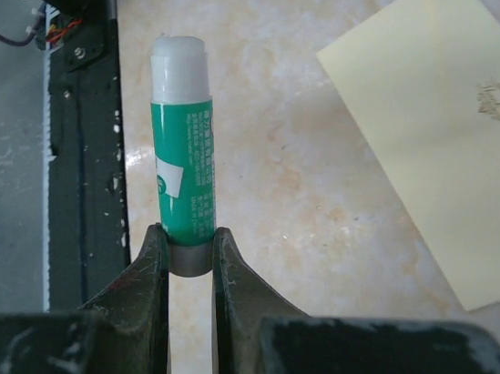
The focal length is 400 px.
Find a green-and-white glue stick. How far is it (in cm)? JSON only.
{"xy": [181, 102], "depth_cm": 11.6}
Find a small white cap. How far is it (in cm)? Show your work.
Location: (178, 57)
Endpoints: (181, 36), (181, 103)
Size in pixels = 103 - 36 = 67 px
Physical size ~ 2.0 cm
Depth = focal length * physical size / size in pixels = 400 * 2.0 / 67 = 11.9 cm
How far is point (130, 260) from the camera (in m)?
0.402
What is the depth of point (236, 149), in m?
0.357
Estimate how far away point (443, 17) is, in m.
0.283
